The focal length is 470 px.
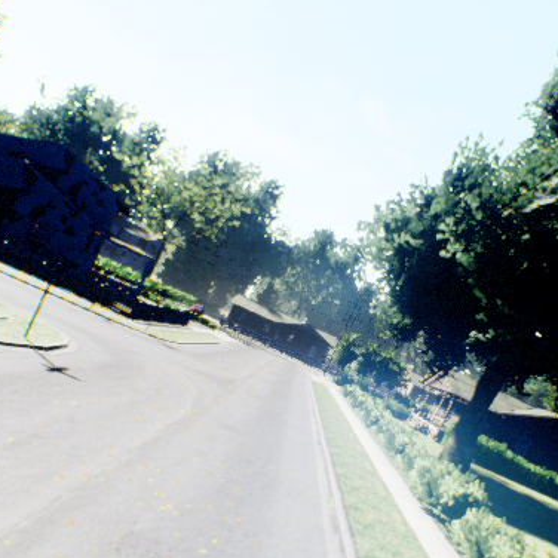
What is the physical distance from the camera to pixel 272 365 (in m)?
43.6

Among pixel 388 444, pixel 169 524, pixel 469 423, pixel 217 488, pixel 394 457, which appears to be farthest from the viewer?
pixel 469 423

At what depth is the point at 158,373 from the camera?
17.6m

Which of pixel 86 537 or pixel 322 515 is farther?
pixel 322 515

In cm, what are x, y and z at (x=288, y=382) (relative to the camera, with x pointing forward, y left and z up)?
(3509, -82, -789)

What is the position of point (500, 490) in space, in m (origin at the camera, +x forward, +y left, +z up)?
(25.09, -13.12, -12.53)

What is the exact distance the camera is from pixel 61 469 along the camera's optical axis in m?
7.24

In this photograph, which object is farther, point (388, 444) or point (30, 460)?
point (388, 444)

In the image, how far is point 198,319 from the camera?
6172cm

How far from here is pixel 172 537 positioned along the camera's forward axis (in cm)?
638

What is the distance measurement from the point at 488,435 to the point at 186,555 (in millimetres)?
40288

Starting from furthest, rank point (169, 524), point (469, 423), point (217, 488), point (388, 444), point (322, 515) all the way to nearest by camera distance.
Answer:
point (469, 423) → point (388, 444) → point (322, 515) → point (217, 488) → point (169, 524)

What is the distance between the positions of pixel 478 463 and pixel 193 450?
32.9 metres

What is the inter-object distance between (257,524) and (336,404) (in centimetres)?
2570

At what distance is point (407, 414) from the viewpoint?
4567cm

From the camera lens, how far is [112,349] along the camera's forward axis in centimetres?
1852

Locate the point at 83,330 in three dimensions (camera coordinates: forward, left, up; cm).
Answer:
(2016, 762, -224)

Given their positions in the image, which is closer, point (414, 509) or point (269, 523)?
point (269, 523)

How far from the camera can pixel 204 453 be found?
10573mm

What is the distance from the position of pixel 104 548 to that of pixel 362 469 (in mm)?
11112

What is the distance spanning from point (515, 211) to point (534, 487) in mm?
27044

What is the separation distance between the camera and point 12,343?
13.2 metres

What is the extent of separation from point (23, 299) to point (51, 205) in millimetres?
17680
